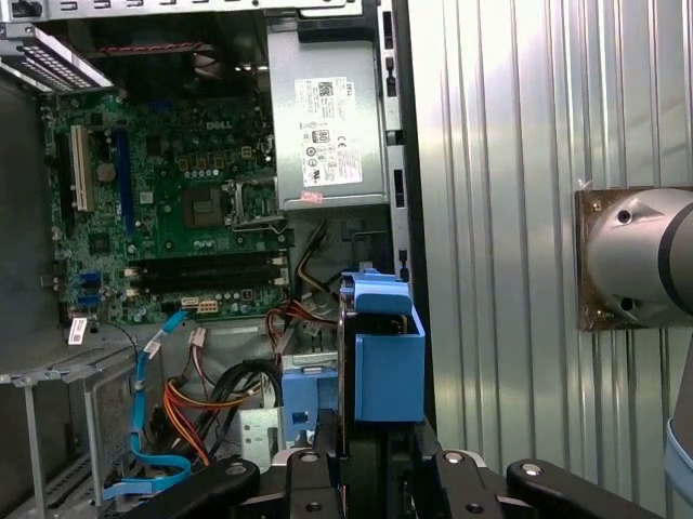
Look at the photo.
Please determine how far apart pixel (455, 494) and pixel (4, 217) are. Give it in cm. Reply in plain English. A string stretched from pixel (455, 494) to pixel (4, 217) would measure 45.2 cm.
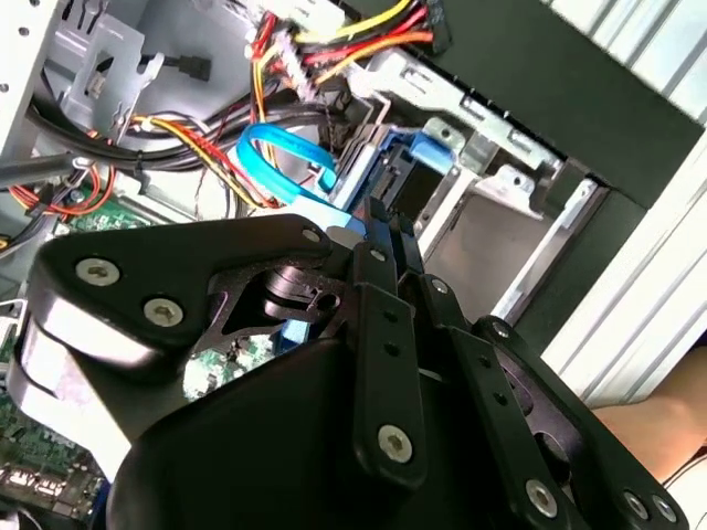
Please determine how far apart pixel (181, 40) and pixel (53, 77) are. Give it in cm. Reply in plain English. A string stretched from pixel (181, 40) to pixel (53, 77) would measure 8.6 cm.
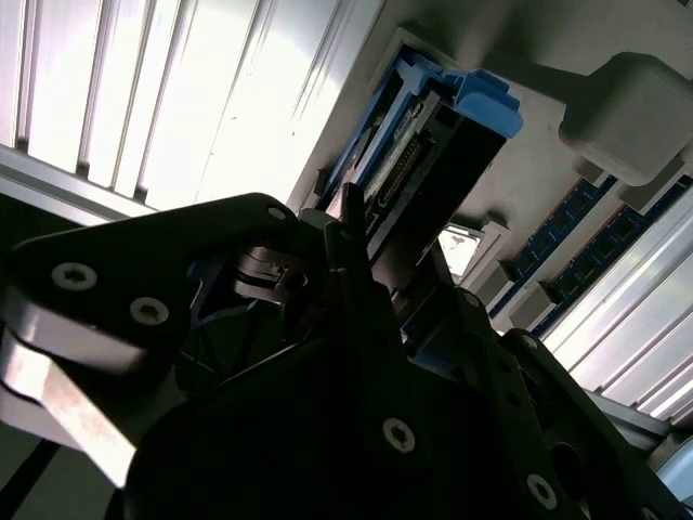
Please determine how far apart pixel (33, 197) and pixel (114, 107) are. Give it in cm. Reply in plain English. A string stretched from pixel (33, 197) to pixel (114, 107) would measure 9.3 cm.
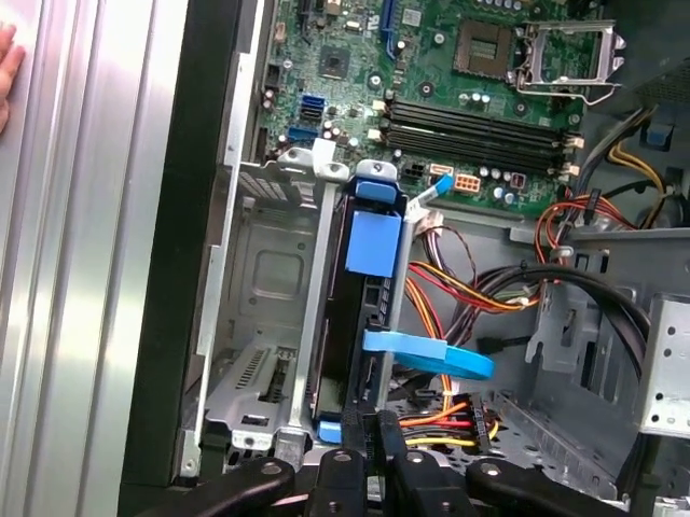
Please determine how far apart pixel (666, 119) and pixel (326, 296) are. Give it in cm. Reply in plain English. A string stretched from pixel (666, 119) to pixel (326, 296) would measure 32.8 cm.
